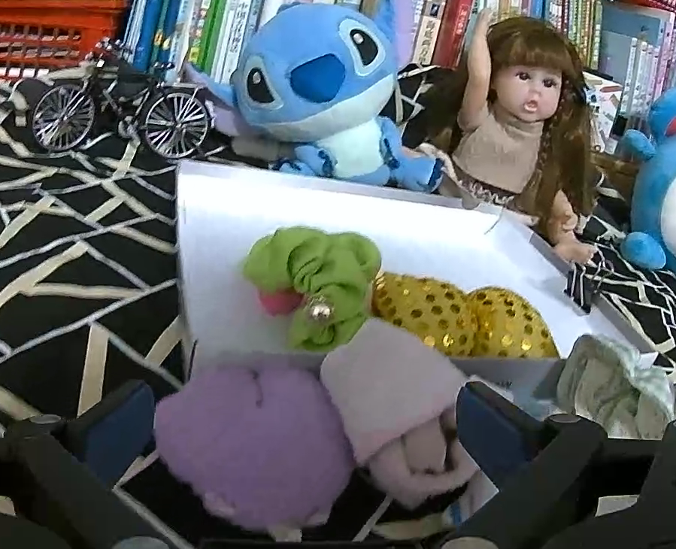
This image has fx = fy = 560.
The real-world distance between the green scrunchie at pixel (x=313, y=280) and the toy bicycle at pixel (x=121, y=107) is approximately 333 millimeters.
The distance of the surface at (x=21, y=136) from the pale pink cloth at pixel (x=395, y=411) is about 449 millimeters.
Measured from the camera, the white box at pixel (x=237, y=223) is 404 millimeters away.
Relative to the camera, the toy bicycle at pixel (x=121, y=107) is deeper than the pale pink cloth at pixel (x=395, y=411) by 300 millimeters.
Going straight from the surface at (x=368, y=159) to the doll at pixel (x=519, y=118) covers 165 millimeters.
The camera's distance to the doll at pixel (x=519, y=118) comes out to 529 millimeters.
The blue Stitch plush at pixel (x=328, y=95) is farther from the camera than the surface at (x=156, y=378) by 208 millimeters.
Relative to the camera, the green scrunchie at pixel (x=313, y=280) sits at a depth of 282 millimeters.
